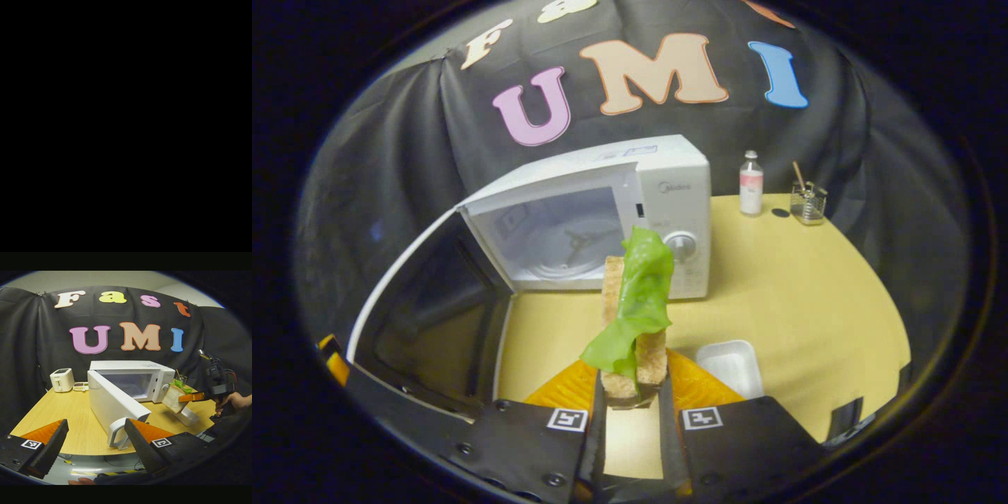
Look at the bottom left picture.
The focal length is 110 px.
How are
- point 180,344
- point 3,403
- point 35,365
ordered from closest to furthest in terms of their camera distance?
1. point 3,403
2. point 35,365
3. point 180,344

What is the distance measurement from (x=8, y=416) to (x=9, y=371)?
33.8 cm

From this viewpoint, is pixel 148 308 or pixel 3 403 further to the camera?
pixel 148 308

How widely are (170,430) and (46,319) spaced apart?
1.096 m

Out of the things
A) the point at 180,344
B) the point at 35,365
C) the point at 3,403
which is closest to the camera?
the point at 3,403

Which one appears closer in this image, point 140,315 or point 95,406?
point 95,406

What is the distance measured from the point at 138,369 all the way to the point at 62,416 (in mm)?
419

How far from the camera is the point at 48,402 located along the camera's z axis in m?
0.504

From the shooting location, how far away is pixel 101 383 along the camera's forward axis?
0.304 meters

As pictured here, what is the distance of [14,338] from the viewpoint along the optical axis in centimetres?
38.4

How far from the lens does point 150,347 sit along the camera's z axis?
34.62 inches

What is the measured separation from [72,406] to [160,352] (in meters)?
0.819

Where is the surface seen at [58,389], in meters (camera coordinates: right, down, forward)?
(-0.434, 0.086, 0.633)

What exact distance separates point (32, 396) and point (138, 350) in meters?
0.953

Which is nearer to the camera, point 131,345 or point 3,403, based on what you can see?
point 3,403

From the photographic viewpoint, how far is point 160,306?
2.501ft

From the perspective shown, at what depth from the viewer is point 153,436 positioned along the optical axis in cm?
9.8

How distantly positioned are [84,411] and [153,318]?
0.917 metres

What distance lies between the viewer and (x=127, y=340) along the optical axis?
809 millimetres

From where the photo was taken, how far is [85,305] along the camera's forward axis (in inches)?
24.88

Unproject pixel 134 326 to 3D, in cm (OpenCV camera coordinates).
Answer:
(8.7, -44.0, 78.0)

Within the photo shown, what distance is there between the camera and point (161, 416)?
0.480 metres

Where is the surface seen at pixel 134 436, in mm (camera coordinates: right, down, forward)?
(14, 72, 109)
